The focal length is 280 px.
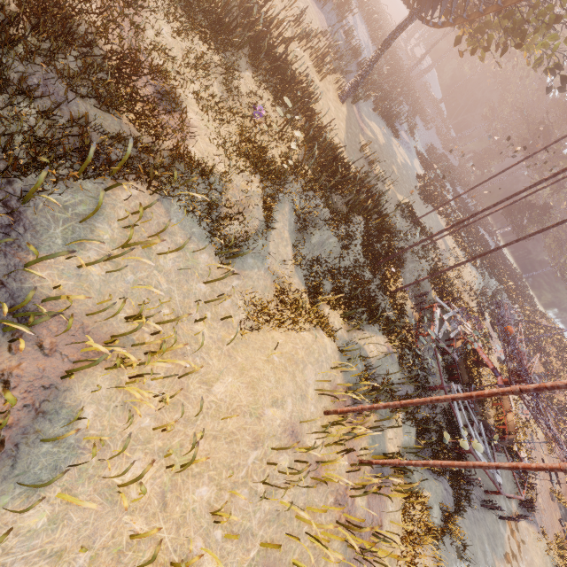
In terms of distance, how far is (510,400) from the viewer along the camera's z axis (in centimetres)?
2184

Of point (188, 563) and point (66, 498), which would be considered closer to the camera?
point (66, 498)

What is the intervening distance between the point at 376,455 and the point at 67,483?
9.58 metres

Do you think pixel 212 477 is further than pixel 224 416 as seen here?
No

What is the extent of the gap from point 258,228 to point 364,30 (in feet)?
132

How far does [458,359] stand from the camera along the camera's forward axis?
57.5 feet

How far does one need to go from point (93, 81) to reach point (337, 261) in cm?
1126

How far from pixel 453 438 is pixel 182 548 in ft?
48.8

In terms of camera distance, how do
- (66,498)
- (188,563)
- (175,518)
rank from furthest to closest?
1. (175,518)
2. (188,563)
3. (66,498)

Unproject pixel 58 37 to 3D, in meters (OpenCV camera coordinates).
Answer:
(-4.97, -5.42, 6.25)

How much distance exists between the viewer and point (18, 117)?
529cm

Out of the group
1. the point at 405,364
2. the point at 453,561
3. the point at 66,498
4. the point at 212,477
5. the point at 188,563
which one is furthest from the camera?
the point at 405,364

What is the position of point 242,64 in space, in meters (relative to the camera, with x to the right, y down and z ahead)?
(-1.84, -9.81, 12.68)

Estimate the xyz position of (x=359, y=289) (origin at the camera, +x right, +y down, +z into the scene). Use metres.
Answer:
(3.75, 0.29, 14.05)

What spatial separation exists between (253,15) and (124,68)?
8744 mm

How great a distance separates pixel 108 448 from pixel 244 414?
120 inches

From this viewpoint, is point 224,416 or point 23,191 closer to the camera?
point 23,191

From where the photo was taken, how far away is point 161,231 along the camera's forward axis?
6.82 metres

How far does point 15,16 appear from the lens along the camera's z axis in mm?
5598

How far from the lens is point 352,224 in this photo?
14500mm

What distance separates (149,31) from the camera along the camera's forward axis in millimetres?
8781

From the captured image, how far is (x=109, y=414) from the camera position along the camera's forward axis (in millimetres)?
5590

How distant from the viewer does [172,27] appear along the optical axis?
9.63 metres
